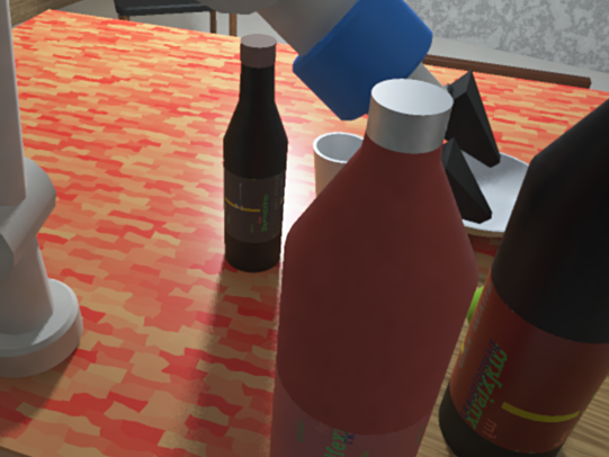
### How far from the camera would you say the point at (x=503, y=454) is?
About 16.5 in.

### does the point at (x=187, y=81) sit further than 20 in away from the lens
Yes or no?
Yes.

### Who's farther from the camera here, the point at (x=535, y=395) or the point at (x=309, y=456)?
The point at (x=535, y=395).

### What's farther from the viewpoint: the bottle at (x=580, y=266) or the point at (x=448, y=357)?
The bottle at (x=580, y=266).

